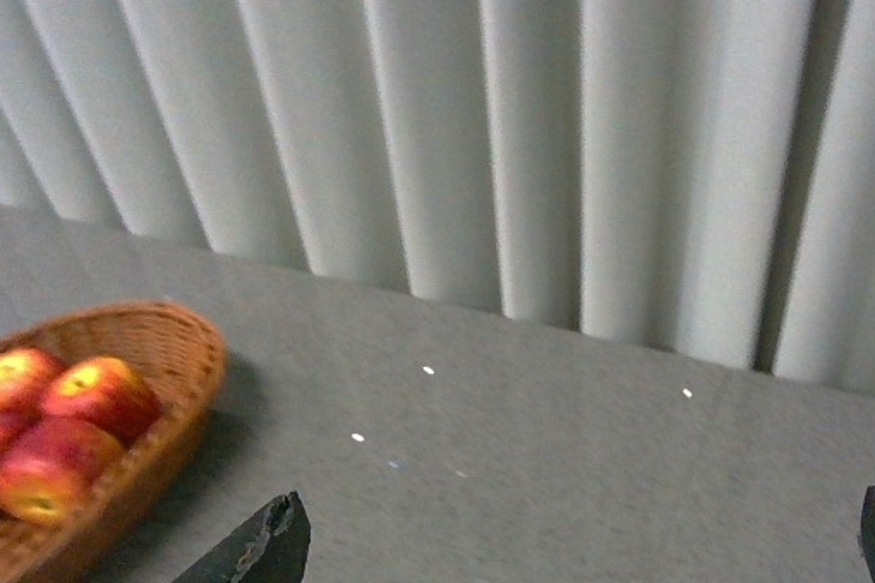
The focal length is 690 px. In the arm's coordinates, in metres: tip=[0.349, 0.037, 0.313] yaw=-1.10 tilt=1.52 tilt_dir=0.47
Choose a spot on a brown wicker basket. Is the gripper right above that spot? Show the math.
Brown wicker basket: pixel (9, 573)
Going straight down, the gripper lands: below the image
Gap right in the image ≈ -0.299 m
Gap up in the image ≈ 0.177 m
Image right, in the arm's axes = (cos(yaw), sin(yaw)) = (cos(-1.10), sin(-1.10)) = (0.454, -0.891)
Image up, in the arm's axes = (-sin(yaw), cos(yaw)) = (0.891, 0.454)
Move = gap right · image right + gap up · image up = -0.299 · (0.454, -0.891) + 0.177 · (0.891, 0.454) = (0.022, 0.347) m
New position = tip + move = (0.349, 0.037) + (0.022, 0.347) = (0.371, 0.384) m
Distance to move = √(0.022² + 0.347²) = 0.348 m
Lined up (within 0.02 m)? 0.348 ≥ 0.02, so no
